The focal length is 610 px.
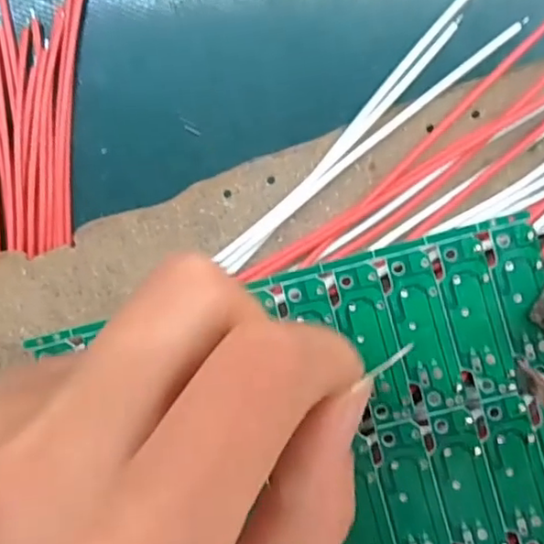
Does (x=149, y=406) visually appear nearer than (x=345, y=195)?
Yes

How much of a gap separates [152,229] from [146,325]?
0.239 feet

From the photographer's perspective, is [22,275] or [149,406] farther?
[22,275]

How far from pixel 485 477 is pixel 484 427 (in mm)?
13

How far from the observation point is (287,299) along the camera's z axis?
16.5cm

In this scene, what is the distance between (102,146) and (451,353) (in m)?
0.124

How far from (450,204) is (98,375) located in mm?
116

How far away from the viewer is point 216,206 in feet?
0.571

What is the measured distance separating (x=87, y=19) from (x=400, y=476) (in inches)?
6.54

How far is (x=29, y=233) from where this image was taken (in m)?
0.192

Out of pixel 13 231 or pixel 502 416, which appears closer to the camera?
pixel 502 416

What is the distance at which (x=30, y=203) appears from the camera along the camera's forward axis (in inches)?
7.57

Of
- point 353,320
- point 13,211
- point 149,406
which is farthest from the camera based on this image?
point 13,211

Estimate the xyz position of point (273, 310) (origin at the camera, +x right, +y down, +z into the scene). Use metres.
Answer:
(0.000, 0.010, 0.165)

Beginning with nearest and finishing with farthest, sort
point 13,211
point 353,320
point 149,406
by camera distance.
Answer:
point 149,406
point 353,320
point 13,211

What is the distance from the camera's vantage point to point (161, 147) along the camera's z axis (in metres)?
0.196

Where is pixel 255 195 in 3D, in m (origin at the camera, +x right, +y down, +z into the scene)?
(-0.005, -0.022, 0.175)

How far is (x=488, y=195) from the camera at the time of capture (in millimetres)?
178

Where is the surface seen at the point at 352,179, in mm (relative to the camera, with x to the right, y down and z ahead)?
(22, -27, 175)

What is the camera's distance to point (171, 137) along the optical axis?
196 millimetres

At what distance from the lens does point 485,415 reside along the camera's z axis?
16.7 cm

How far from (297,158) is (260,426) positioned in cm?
9.6

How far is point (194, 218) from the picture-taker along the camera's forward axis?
0.570 feet
